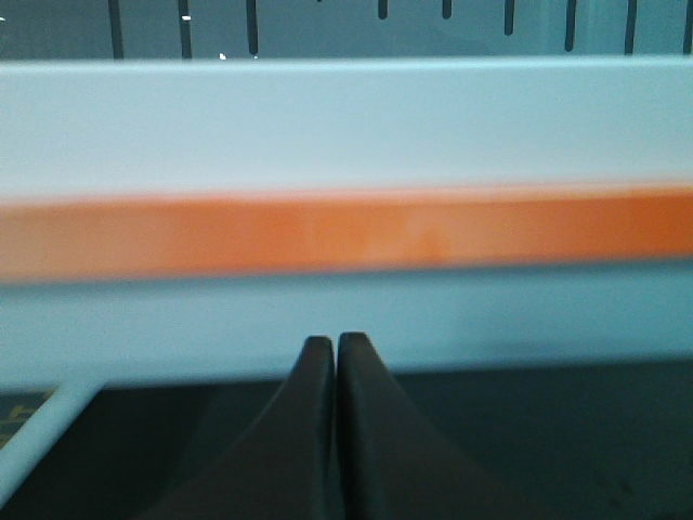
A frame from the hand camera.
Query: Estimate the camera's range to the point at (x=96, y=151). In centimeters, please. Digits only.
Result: 18.2
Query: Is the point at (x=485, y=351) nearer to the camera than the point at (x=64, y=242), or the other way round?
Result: point at (x=64, y=242)
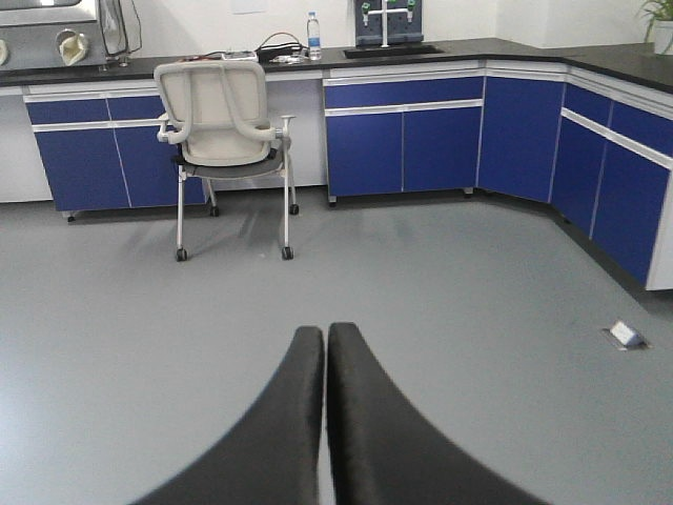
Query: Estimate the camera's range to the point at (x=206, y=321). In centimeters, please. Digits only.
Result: 187.1
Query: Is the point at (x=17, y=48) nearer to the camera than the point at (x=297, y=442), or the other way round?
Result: point at (x=297, y=442)
